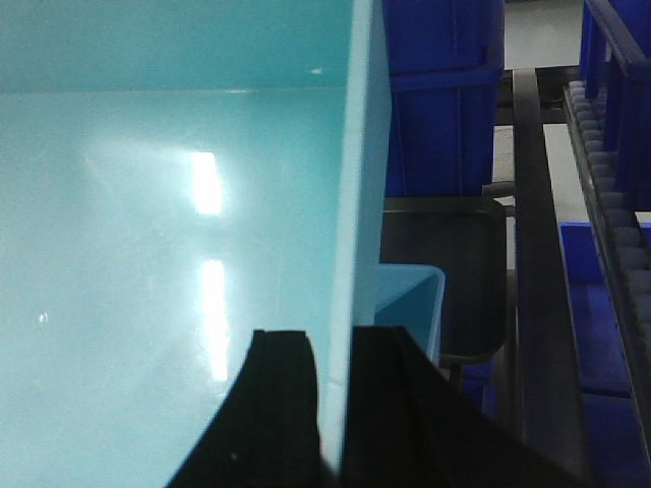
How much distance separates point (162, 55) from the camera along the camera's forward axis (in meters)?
0.231

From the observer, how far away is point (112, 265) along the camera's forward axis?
22.6 centimetres

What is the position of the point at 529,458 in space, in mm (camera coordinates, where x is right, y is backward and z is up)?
(28, -70, -32)

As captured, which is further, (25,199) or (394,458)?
(25,199)

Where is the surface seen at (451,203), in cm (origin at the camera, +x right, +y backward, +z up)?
(15.2, -61.2, 2.9)

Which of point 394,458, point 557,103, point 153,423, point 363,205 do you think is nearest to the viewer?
point 394,458

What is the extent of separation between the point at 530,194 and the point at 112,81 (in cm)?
49.2

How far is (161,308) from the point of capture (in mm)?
217

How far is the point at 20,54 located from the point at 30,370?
145 mm

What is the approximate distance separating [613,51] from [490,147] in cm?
16.8

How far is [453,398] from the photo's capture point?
8.6cm

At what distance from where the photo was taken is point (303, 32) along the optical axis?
0.214 metres

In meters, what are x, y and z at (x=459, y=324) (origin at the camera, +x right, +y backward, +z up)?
(0.123, -0.468, -0.090)

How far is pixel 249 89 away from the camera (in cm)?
24.0

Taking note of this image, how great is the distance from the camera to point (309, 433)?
8.3 centimetres

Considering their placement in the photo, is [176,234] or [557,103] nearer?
[176,234]

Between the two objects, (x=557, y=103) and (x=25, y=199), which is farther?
(x=557, y=103)

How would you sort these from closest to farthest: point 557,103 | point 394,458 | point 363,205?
point 394,458 → point 363,205 → point 557,103

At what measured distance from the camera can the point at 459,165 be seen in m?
0.609

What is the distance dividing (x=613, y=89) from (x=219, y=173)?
1.988ft

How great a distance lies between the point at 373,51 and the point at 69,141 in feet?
0.548

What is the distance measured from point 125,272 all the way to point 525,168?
54.6 centimetres

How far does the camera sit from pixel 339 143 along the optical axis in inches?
8.96
